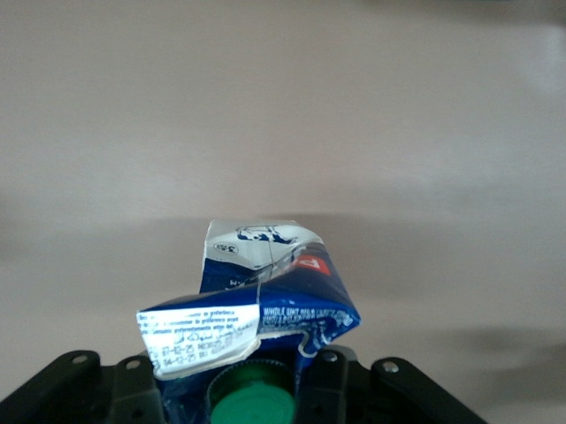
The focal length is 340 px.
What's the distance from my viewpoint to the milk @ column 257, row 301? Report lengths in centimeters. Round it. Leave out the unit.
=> 11
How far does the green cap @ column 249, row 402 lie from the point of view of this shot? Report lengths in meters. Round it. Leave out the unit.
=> 0.11
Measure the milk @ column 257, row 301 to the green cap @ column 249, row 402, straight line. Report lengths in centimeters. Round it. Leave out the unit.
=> 3
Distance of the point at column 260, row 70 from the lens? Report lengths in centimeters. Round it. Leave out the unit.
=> 40
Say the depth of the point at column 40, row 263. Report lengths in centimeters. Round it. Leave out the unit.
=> 40
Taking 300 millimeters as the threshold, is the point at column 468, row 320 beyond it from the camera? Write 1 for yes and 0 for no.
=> 1
